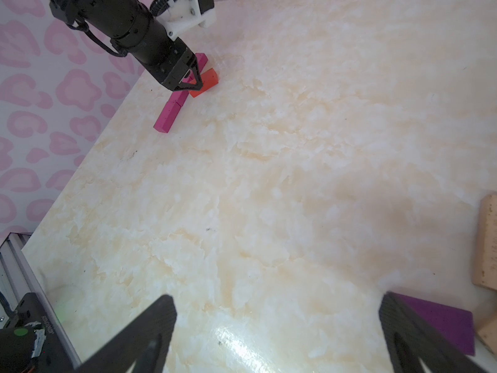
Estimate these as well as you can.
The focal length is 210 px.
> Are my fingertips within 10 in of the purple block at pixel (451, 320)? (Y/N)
Y
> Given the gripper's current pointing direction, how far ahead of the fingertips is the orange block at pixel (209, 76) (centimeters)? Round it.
39 cm
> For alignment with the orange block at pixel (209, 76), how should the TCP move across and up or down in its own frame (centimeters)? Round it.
13 cm to the left, 8 cm up
